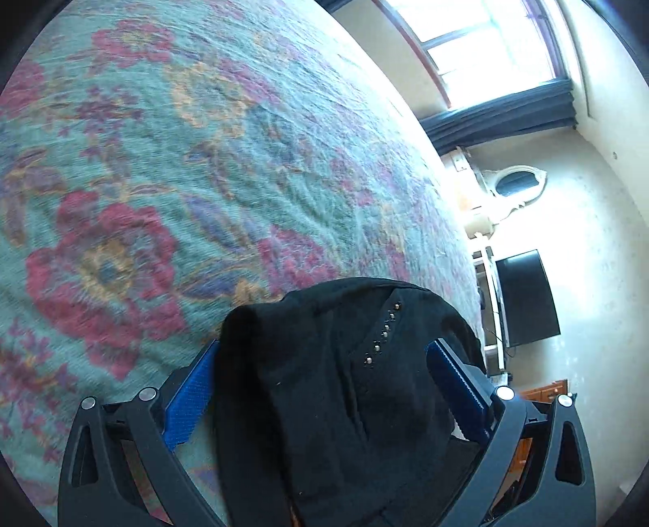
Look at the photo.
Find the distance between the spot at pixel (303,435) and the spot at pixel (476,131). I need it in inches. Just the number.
131.6
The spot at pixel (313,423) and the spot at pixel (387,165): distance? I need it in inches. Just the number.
15.6
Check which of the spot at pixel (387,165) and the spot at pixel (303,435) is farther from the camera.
spot at pixel (387,165)
